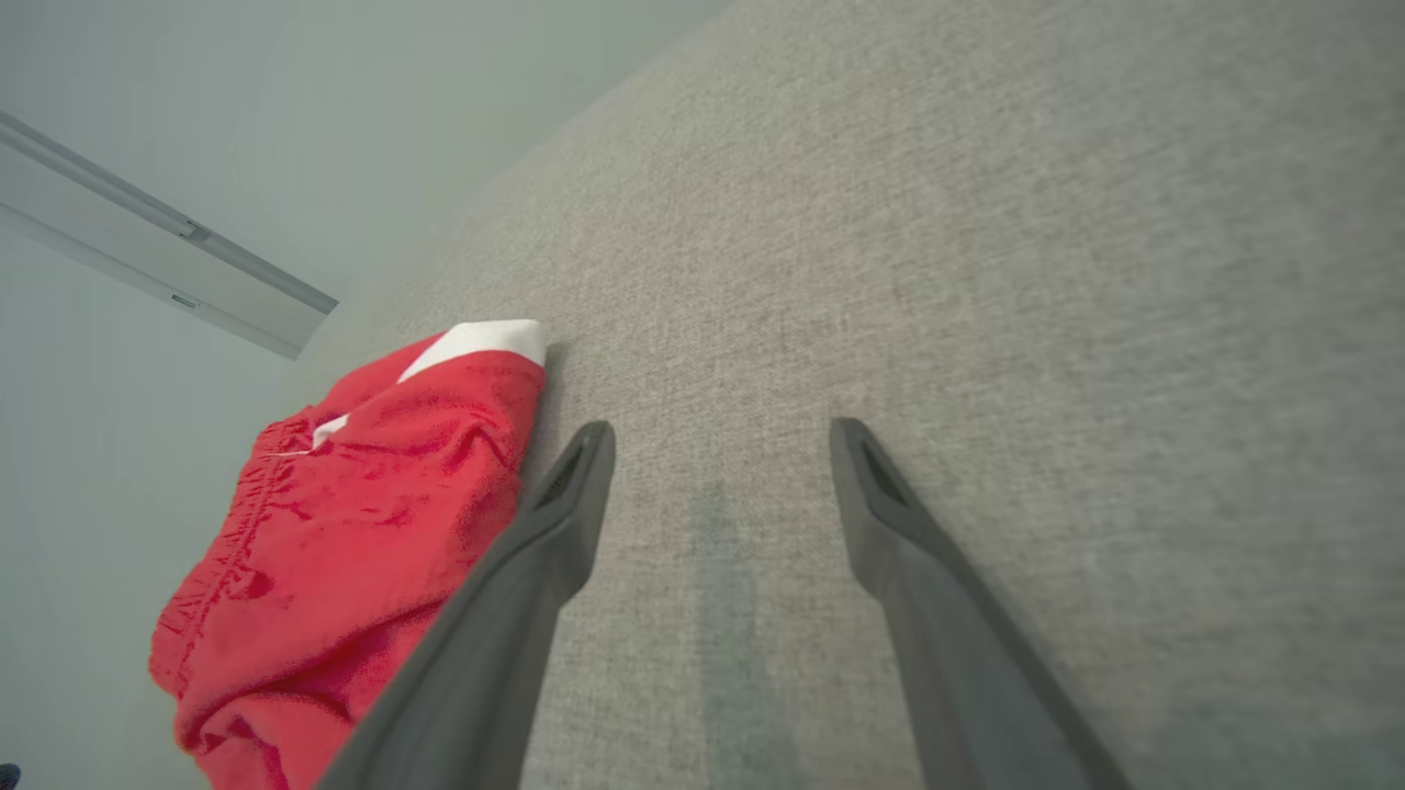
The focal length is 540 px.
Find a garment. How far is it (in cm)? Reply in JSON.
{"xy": [378, 486], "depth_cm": 16.4}
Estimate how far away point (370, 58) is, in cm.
53.0
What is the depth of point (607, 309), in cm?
17.9
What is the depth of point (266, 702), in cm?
13.5
